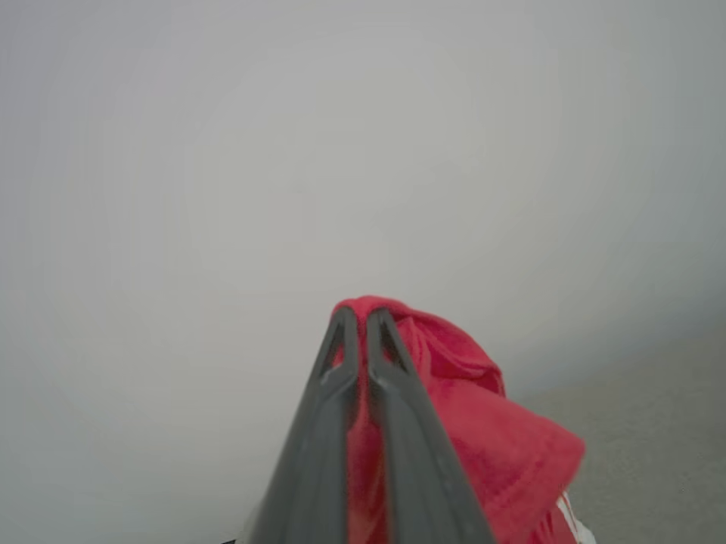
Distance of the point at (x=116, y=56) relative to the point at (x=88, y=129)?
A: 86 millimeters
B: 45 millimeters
A
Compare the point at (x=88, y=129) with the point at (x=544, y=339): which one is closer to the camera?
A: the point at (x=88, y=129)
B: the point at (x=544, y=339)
A
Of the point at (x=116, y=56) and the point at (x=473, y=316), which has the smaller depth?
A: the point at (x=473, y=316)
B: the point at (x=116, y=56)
B
